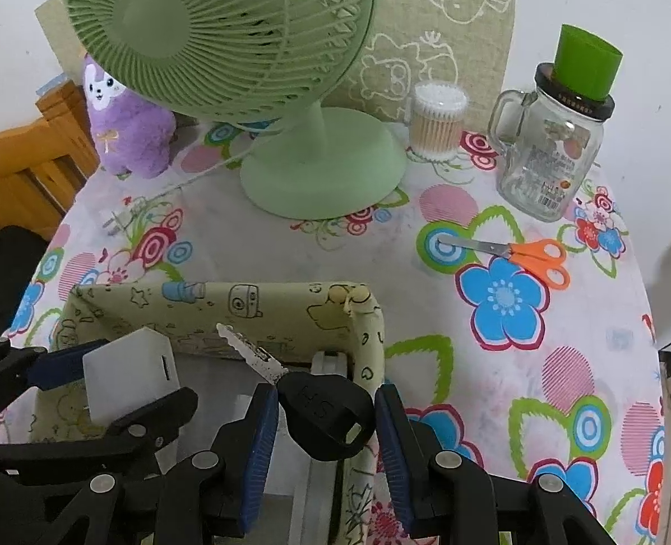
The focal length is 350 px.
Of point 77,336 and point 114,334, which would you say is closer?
point 77,336

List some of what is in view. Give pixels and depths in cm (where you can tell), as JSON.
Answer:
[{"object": "purple plush", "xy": [126, 130], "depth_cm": 32.4}, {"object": "key", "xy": [322, 411], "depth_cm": 11.3}, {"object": "swab tub", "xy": [437, 120], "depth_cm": 30.4}, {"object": "glass jar", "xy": [553, 160]}, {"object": "box", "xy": [216, 305], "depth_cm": 16.7}, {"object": "green fan", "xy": [322, 170], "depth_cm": 31.9}]

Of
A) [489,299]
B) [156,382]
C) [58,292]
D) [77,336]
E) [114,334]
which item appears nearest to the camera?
[156,382]

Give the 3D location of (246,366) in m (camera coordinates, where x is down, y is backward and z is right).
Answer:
(0.067, -0.234, -0.064)

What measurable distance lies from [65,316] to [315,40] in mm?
215

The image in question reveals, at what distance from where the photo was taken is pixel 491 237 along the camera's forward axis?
288 millimetres

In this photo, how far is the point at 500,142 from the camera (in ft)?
0.987

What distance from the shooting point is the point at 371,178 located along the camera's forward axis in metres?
0.318

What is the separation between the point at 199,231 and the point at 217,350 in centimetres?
15.4

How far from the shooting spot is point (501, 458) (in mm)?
190

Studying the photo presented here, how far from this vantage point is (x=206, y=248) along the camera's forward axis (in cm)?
30.7

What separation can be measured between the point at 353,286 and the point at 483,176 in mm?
253

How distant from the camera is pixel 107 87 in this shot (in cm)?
28.9

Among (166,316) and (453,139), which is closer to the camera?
(166,316)

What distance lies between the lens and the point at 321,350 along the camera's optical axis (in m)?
0.195

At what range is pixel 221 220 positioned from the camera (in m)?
0.324

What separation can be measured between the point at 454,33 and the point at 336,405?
1.210 feet

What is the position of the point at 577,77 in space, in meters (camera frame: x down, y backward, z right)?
(-0.152, -0.180, 0.180)
